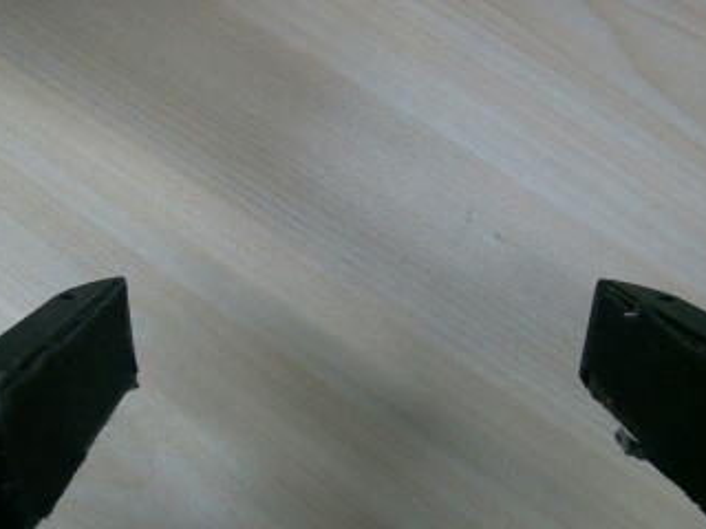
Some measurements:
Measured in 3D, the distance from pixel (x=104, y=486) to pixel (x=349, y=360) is 7.4 cm.
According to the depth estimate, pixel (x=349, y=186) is 14.3 cm from the camera.
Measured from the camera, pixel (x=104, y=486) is 12.3 cm away.
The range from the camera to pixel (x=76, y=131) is 14.0 cm.
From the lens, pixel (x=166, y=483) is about 12.4 cm away.
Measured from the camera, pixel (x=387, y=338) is 13.6 cm away.
